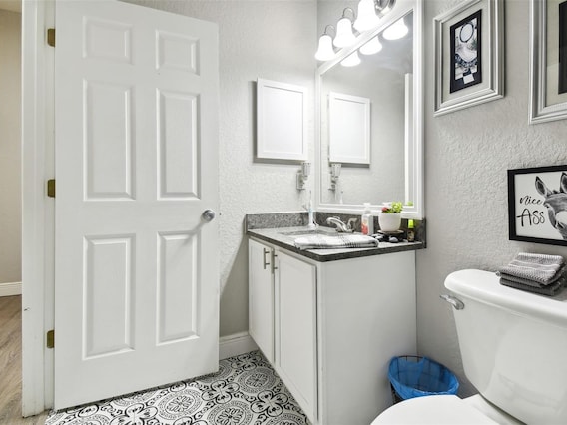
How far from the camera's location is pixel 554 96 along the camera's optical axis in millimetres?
948

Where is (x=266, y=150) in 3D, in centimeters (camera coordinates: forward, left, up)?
(206, 11, 40)

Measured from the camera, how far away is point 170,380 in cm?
172

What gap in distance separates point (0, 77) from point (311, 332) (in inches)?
158

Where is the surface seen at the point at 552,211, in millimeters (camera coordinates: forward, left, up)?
(951, -835, 5)

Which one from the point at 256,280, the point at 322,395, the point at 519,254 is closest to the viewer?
the point at 519,254

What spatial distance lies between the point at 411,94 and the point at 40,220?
1.84 metres

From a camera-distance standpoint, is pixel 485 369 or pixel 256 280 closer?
pixel 485 369

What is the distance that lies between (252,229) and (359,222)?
68 centimetres

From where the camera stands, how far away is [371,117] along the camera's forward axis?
1.75 m

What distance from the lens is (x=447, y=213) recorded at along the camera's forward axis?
1295 mm

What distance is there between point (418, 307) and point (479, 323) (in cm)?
49

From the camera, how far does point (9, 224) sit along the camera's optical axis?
3343 mm

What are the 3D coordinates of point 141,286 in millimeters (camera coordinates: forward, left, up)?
(1662, 732, -384)

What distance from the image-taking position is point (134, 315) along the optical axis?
5.43ft

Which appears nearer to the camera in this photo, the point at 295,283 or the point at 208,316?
the point at 295,283

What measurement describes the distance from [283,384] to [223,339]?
1.65ft

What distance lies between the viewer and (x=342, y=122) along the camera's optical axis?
1.96 meters

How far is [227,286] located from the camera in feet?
6.71

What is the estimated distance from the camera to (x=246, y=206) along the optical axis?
2.05 m

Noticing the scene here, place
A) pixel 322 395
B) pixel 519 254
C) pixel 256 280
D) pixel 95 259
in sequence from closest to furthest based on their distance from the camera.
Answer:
pixel 519 254 < pixel 322 395 < pixel 95 259 < pixel 256 280

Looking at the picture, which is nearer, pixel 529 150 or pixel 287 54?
pixel 529 150

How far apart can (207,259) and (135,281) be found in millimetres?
370
